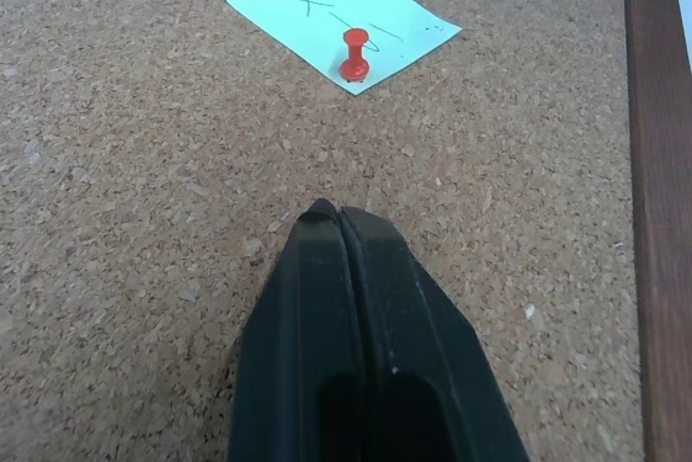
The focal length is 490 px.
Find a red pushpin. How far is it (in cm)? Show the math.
Position in the image: (356, 54)
Edges: (354, 27), (354, 81)
Span in the image = 81 − 27 = 54 px
Real span ≈ 1.5 cm
Distance from the camera = focal length × real span / span in the image = 490 × 1.5 / 54 = 13.6 cm
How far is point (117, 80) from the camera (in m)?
0.13
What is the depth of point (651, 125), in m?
0.14
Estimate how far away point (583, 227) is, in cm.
11.3
